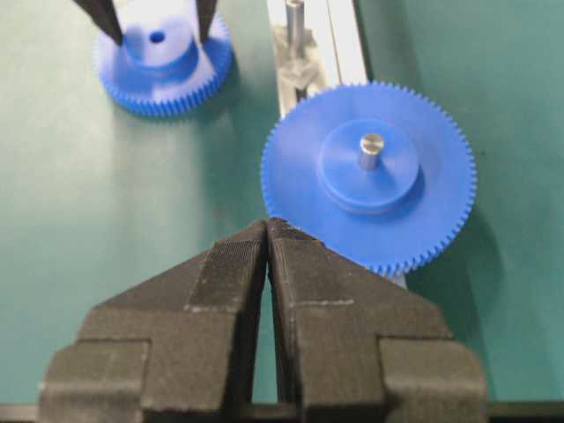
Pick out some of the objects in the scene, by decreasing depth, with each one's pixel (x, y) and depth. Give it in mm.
1. silver metal shaft: [293, 14]; 339 mm
2. silver metal shaft: [372, 145]; 294 mm

